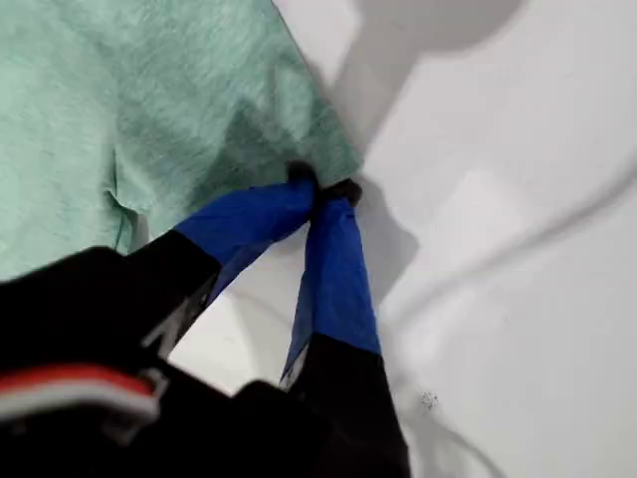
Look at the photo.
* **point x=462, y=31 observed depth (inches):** 5.3
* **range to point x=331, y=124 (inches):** 6.0
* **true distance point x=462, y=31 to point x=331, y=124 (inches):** 1.8
